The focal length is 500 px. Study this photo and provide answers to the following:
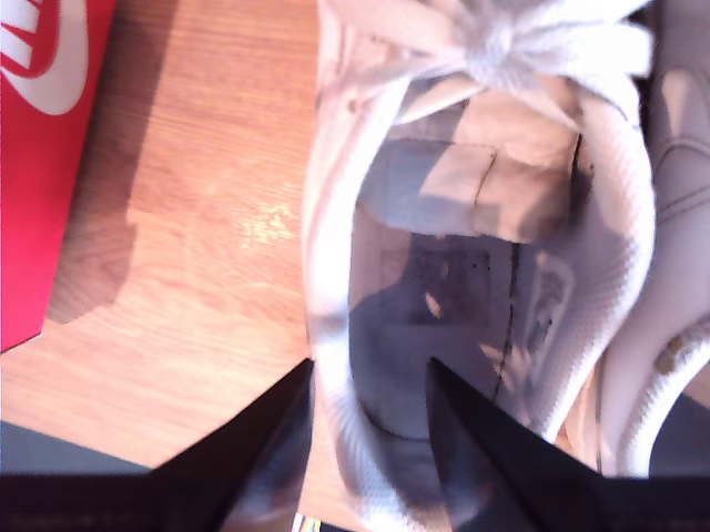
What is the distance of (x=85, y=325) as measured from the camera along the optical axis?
0.245 meters

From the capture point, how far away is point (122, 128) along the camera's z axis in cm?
21.7

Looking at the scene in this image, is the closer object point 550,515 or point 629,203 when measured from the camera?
point 550,515

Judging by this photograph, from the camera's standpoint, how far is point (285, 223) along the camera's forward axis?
0.216 m

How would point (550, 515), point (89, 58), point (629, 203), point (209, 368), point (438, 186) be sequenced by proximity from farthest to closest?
point (209, 368) > point (89, 58) > point (438, 186) > point (629, 203) > point (550, 515)

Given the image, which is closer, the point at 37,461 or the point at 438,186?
the point at 438,186

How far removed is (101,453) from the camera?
0.262m

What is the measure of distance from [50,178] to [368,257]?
4.92 inches

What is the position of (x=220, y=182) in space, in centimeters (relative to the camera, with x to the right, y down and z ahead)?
(-6.0, -3.6, 21.6)

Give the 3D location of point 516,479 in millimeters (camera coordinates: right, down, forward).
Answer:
(23, 32, 77)

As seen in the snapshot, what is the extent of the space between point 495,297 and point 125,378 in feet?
0.595

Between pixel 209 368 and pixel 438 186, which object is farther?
pixel 209 368

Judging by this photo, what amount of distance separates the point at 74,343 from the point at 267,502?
0.658ft

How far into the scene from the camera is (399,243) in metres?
0.190

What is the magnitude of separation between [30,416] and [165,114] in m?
0.176

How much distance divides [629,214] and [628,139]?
1.8 cm

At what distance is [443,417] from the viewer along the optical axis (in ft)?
0.360

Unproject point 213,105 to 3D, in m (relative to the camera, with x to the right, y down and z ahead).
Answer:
(-0.061, -0.066, 0.209)

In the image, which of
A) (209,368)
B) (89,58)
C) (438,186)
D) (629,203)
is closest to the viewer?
(629,203)

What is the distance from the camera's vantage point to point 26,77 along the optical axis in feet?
0.540

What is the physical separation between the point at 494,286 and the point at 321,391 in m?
0.085

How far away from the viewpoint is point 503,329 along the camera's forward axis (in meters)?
0.188

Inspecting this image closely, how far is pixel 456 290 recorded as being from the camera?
0.190m
